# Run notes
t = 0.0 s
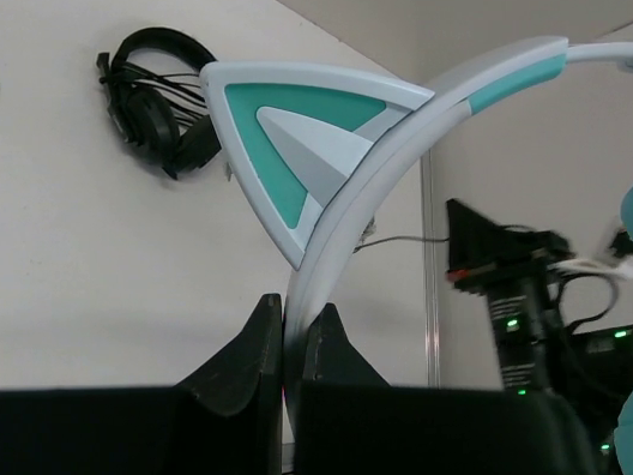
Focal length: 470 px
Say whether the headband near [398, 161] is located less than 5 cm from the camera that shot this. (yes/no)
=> No
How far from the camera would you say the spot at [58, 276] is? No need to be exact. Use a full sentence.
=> The camera sees the spot at [58, 276] at a depth of 50 cm.
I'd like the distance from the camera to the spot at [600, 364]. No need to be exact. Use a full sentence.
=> Looking through the camera, the spot at [600, 364] is about 34 cm away.
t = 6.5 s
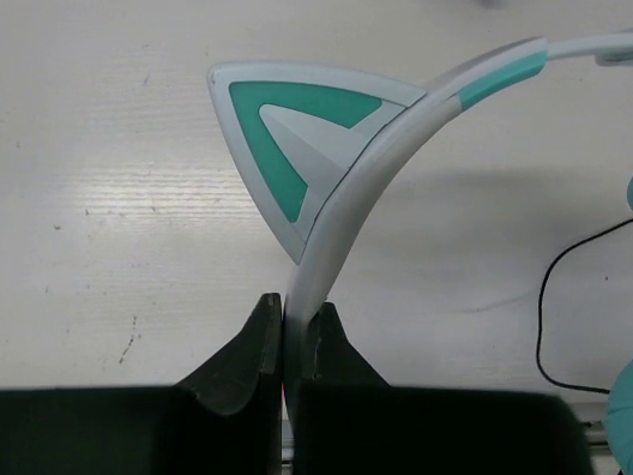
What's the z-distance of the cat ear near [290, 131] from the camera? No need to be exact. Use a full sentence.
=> The cat ear near [290, 131] appears at a camera distance of 12 cm.
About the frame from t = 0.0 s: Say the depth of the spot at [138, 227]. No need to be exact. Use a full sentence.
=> From where the picture was taken, the spot at [138, 227] is about 56 cm away.
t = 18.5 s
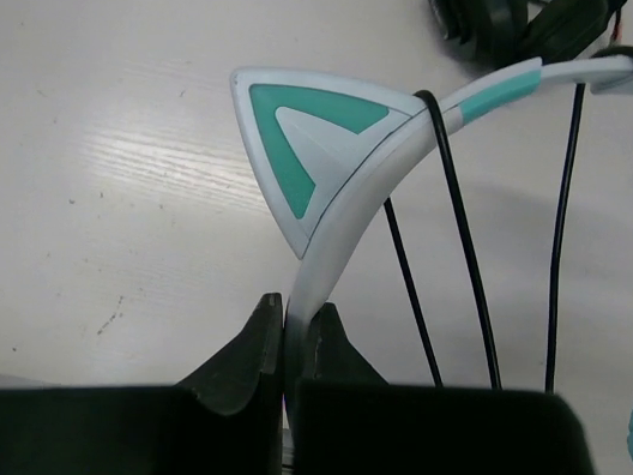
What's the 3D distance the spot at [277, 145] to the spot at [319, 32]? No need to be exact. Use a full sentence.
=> The distance from the spot at [277, 145] to the spot at [319, 32] is 32 cm.
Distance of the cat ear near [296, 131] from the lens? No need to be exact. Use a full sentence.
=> The distance between the lens and the cat ear near [296, 131] is 12 cm.
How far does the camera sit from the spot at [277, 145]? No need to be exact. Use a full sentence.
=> From the lens, the spot at [277, 145] is about 12 cm away.
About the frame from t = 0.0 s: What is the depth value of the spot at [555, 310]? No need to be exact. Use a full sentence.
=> The camera sees the spot at [555, 310] at a depth of 40 cm.
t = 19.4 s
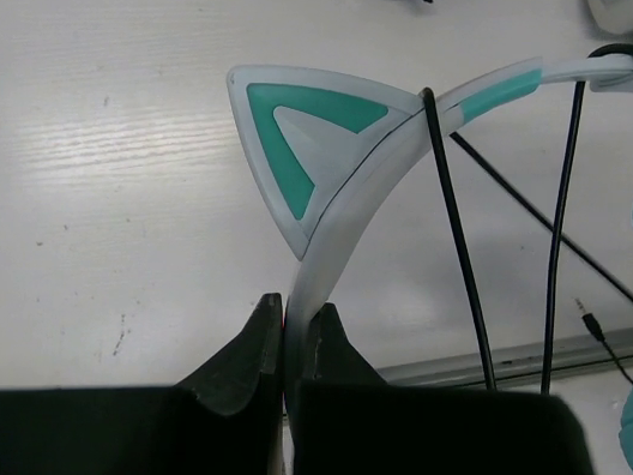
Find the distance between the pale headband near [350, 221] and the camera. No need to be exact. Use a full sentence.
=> From the lens, the pale headband near [350, 221] is about 12 cm away.
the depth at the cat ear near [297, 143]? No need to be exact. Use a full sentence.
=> The cat ear near [297, 143] has a depth from the camera of 12 cm.
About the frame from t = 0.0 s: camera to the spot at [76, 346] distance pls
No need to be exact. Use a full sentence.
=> The range from the camera to the spot at [76, 346] is 49 cm.
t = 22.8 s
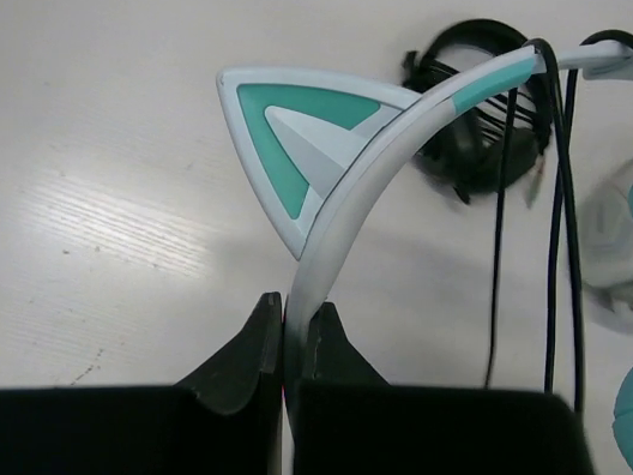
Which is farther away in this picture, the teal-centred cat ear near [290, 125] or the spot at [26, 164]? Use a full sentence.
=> Of the teal-centred cat ear near [290, 125] and the spot at [26, 164], the more remote from the camera is the spot at [26, 164].
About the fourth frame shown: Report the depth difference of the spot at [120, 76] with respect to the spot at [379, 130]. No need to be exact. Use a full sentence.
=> Compared with the spot at [379, 130], the spot at [120, 76] is farther from the lens by 26 cm.
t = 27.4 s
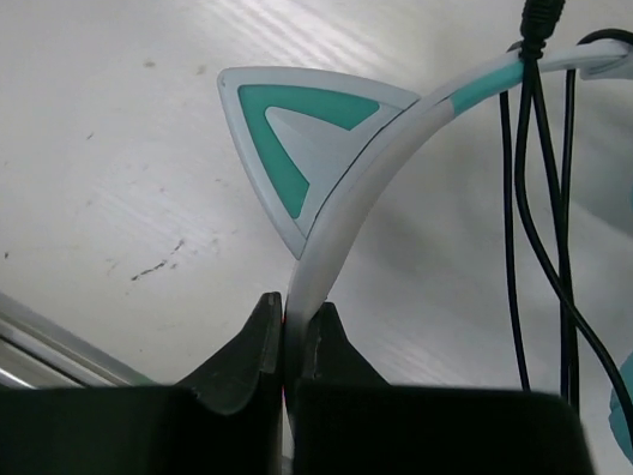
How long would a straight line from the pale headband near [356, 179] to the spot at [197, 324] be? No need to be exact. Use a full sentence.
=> The pale headband near [356, 179] and the spot at [197, 324] sit about 18 cm from each other.
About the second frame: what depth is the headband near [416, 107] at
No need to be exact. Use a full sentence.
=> The headband near [416, 107] appears at a camera distance of 12 cm.
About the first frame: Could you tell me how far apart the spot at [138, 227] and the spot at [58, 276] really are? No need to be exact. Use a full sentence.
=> The vector from the spot at [138, 227] to the spot at [58, 276] has a length of 11 cm.
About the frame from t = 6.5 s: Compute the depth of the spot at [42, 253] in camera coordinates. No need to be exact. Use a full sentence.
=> The distance from the camera to the spot at [42, 253] is 36 cm.
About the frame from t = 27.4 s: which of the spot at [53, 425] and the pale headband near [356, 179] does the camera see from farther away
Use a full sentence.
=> Of the pair the spot at [53, 425] and the pale headband near [356, 179], the one farther out is the pale headband near [356, 179].
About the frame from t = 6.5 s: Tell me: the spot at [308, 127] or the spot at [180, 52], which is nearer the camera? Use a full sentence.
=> Of the spot at [308, 127] and the spot at [180, 52], nearest the camera position is the spot at [308, 127].
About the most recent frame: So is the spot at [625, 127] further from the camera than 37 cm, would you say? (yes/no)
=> No
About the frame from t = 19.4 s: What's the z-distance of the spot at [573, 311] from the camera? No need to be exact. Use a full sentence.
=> The distance between the lens and the spot at [573, 311] is 48 cm.
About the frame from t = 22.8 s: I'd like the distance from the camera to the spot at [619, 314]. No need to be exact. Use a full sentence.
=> The spot at [619, 314] is at a depth of 48 cm.
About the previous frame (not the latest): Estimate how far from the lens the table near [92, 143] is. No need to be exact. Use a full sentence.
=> Along the camera's viewing axis, the table near [92, 143] is 42 cm out.
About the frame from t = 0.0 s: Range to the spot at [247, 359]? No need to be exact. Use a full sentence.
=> The camera is separated from the spot at [247, 359] by 9 cm.
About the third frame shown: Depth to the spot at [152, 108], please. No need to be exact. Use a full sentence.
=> The camera is separated from the spot at [152, 108] by 40 cm.
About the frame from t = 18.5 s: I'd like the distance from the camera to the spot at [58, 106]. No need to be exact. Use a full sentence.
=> The distance between the lens and the spot at [58, 106] is 40 cm.
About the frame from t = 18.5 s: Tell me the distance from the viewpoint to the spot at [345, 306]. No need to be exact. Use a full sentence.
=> The camera is separated from the spot at [345, 306] by 42 cm.
